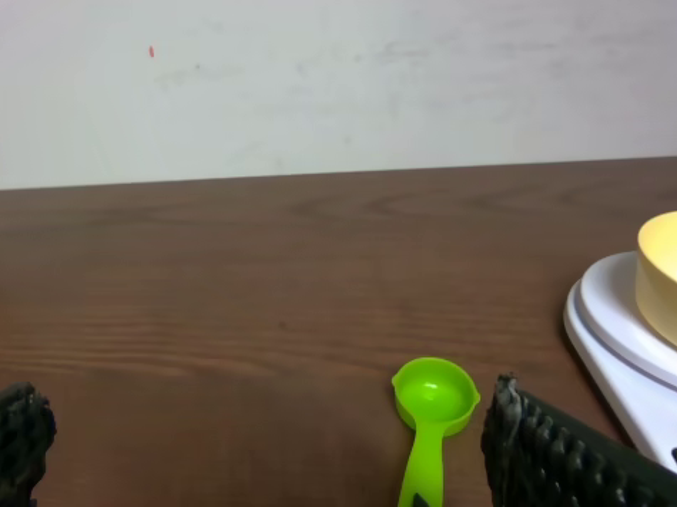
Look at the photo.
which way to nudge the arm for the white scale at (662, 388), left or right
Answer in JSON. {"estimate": "right"}
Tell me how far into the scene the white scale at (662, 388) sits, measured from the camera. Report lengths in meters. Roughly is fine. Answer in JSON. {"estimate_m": 0.26}
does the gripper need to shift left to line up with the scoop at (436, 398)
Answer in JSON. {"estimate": false}
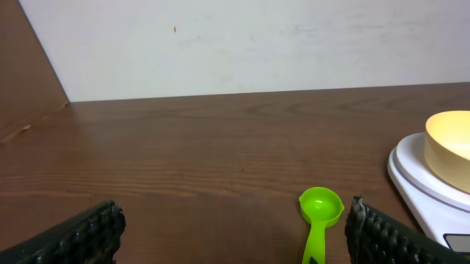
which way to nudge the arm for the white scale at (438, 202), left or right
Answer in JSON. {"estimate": "right"}
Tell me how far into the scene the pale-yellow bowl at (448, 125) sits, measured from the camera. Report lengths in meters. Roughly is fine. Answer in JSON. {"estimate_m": 0.30}
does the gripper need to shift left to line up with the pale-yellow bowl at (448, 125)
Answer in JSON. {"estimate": false}
